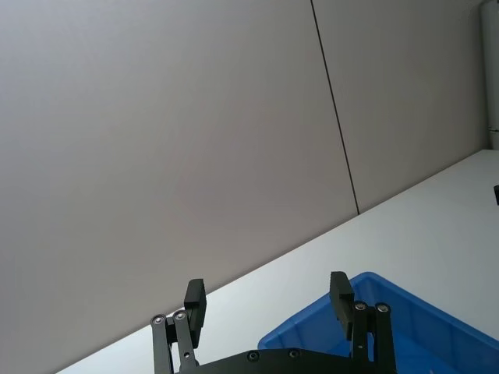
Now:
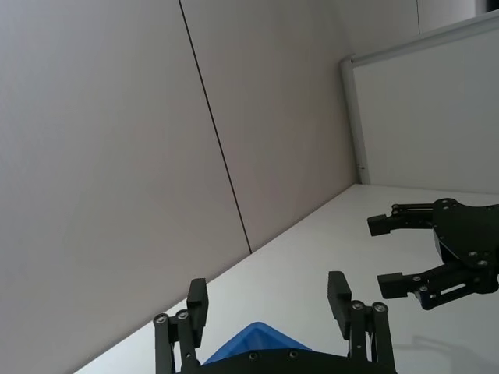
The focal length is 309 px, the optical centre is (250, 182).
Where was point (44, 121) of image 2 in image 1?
[188, 87]
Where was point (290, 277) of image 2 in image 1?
[400, 239]
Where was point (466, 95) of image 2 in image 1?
out of view
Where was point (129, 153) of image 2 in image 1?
[253, 115]
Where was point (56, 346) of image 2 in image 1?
[196, 270]
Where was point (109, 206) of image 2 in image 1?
[236, 161]
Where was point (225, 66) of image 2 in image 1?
[344, 24]
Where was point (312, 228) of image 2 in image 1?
[427, 194]
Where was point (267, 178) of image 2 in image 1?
[381, 139]
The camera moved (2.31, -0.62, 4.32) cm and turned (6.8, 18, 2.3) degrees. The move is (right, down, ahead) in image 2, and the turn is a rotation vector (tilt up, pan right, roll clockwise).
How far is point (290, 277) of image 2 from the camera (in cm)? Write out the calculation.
Same point in image 1: (400, 239)
Lens distortion: small
Corrected for the turn = (400, 239) rotated by (-6.8, -18, -2.3) degrees = (298, 267)
Parallax in y = 267 - 277 = -10 px
Pixels from centre = 267 - 182 = 85 px
Depth = (focal length * move down - pixels from centre * move ahead) / parallax = (309 * (-0.62) - 85 * 4.32) / (-10) = (-191.58 - 367.2) / (-10) = -558.78 / (-10) = 55.9 cm
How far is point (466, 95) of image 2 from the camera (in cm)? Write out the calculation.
Same point in image 1: out of view, so can't triangulate
Depth: about 62.6 cm
